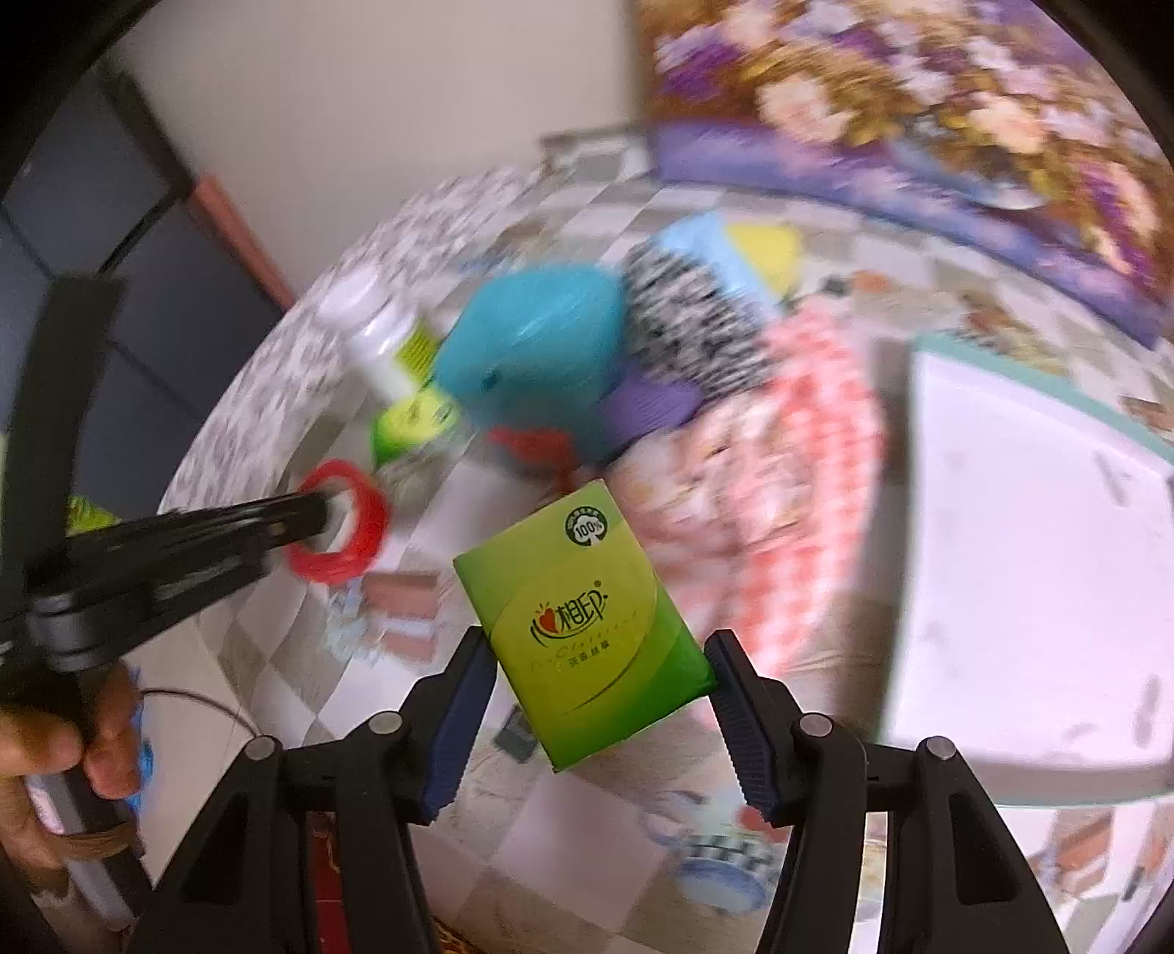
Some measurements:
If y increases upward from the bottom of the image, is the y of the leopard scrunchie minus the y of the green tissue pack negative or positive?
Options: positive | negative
positive
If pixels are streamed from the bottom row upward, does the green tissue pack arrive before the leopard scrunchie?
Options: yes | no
yes
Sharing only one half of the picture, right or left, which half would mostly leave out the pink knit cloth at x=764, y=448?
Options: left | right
left
